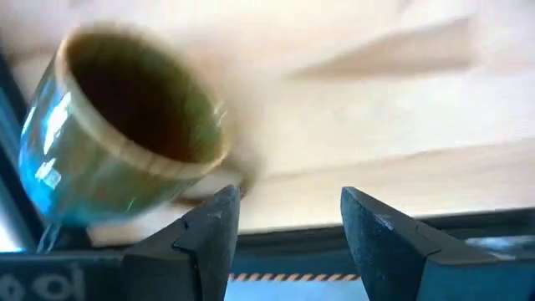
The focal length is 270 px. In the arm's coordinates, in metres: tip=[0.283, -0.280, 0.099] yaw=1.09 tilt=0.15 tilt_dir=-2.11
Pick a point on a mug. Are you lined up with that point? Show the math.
Mug: at (97, 133)
Where the gripper would land: (304, 135)
Error right in the image ≈ -0.089 m
Error up in the image ≈ 0.023 m
Image right, in the arm's axes = (cos(yaw), sin(yaw)) = (cos(1.09), sin(1.09)) = (0.462, 0.887)
Image up, in the arm's axes = (-sin(yaw), cos(yaw)) = (-0.887, 0.462)
Move = error right * image right + error up * image up = -0.089 * (0.462, 0.887) + 0.023 * (-0.887, 0.462) = (-0.062, -0.068) m
New position = tip + move = (0.283, -0.280) + (-0.062, -0.068) = (0.221, -0.348) m
Distance to move = sqrt((-0.062)^2 + (-0.068)^2) = 0.092 m
Lined up (within 0.02 m)? 0.092 >= 0.02, so no
